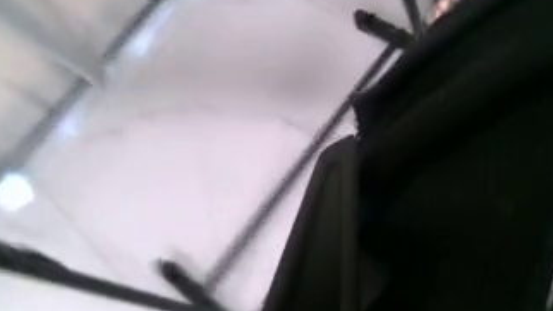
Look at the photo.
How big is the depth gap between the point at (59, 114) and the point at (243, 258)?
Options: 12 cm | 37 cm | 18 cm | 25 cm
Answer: 37 cm
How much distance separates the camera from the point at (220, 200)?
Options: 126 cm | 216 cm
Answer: 126 cm
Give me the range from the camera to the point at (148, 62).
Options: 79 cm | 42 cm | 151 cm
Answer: 151 cm
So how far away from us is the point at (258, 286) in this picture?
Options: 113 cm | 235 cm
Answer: 113 cm
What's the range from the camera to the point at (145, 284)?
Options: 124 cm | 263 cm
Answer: 124 cm
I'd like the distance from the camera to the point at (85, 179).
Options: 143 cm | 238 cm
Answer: 143 cm
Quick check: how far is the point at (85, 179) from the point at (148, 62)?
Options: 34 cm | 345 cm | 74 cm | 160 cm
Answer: 34 cm
